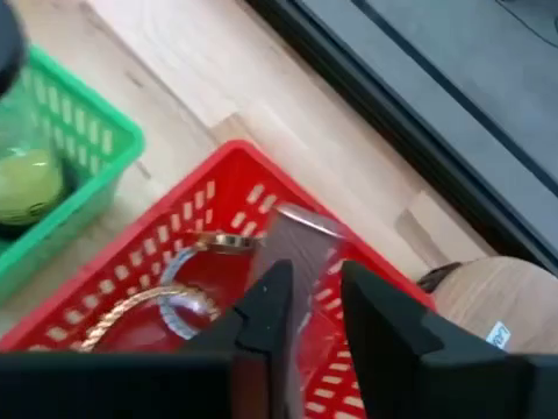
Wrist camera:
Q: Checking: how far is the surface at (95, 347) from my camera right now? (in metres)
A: about 0.151 metres
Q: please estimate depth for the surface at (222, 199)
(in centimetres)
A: about 17.6 centimetres
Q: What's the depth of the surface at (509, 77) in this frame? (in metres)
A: about 1.852 metres
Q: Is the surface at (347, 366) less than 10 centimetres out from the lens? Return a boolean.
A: false
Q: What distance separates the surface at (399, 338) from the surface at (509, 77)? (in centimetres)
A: about 221.4 centimetres
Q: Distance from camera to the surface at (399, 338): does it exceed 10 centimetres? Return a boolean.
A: false
